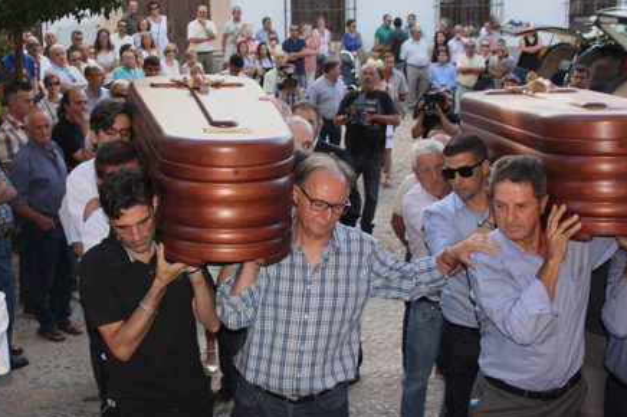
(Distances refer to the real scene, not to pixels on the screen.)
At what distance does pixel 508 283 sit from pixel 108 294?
1546mm

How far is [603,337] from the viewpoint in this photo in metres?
4.85

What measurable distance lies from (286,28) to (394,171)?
28.6ft

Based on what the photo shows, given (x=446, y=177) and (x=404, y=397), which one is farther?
(x=404, y=397)

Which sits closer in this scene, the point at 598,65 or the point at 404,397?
the point at 404,397

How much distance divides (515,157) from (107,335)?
5.42ft

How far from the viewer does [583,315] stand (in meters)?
3.99

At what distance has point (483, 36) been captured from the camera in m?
19.6

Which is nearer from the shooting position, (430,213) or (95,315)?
(95,315)

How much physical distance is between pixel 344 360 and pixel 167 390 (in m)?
0.70

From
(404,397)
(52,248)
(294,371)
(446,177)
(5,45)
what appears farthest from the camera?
(5,45)

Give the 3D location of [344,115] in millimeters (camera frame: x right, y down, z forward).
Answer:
(300, -911, 9574)

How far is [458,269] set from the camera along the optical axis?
13.0ft

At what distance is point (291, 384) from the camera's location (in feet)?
12.3

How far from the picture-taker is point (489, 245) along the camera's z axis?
147 inches

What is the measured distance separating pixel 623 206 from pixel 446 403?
1739 millimetres

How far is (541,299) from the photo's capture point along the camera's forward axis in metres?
3.72

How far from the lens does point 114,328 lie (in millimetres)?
3600

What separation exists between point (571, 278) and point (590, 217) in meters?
0.46

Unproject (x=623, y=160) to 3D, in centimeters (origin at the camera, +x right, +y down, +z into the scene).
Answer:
(106, -17, 343)

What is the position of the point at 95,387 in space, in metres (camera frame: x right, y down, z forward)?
(-1.42, 1.17, 6.28)

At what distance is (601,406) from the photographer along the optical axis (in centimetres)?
498

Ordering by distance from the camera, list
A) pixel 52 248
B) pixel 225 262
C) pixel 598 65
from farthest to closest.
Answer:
pixel 598 65, pixel 52 248, pixel 225 262
